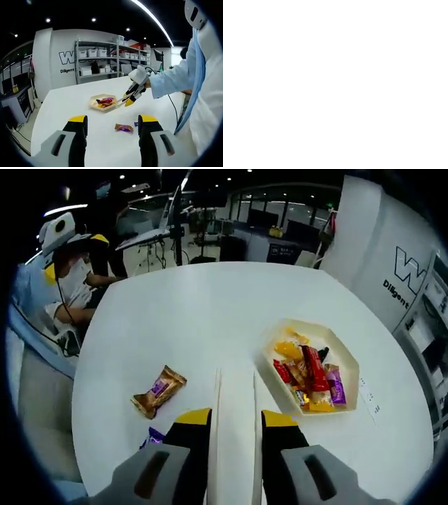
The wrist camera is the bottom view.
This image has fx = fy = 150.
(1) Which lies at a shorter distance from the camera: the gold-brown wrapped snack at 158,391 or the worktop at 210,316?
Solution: the gold-brown wrapped snack
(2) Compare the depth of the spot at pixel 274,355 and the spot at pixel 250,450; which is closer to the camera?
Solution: the spot at pixel 250,450
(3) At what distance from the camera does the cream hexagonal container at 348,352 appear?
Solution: 246 millimetres
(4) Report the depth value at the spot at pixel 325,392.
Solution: 185 millimetres
